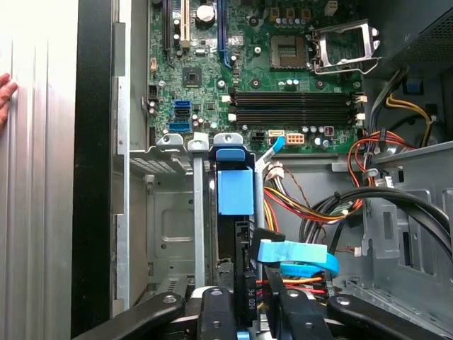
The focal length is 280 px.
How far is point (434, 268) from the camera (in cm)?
22.9
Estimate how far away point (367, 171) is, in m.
0.290
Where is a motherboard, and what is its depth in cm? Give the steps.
Position in the image: (233, 66)
Opposite edges: (148, 76), (360, 76)
Size in the image = 360 − 148 = 212 px
True size ≈ 24.5 cm
Depth = focal length × true size / size in the image = 280 × 24.5 / 212 = 32.4 cm
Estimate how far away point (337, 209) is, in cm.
29.7
